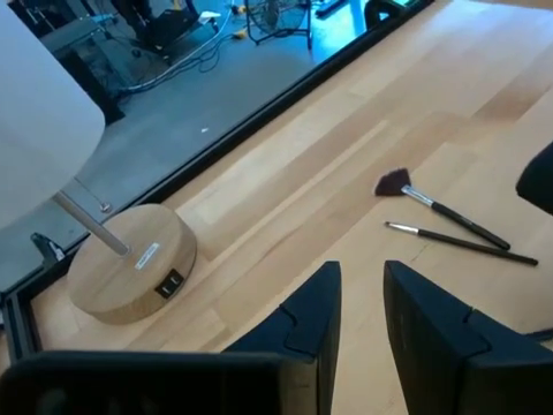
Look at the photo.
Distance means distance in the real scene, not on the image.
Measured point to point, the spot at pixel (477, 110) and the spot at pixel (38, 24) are 299.9 cm apart.
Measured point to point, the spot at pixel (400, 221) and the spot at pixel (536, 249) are 12.5 cm apart.
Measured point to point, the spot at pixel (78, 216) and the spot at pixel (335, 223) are 25.8 cm apart.
